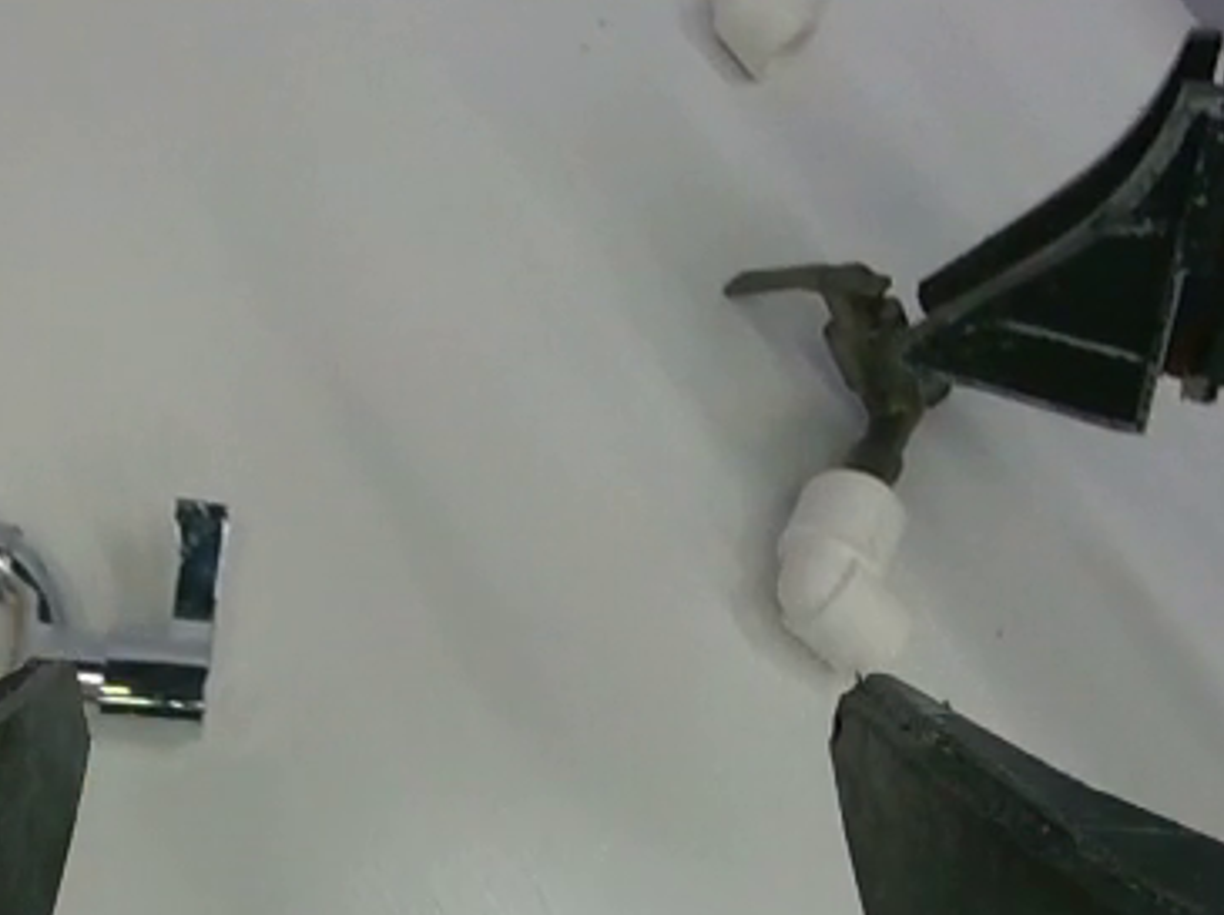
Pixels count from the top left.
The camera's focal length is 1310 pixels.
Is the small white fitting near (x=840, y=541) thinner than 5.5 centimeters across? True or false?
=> true
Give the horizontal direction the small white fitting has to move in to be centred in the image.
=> left
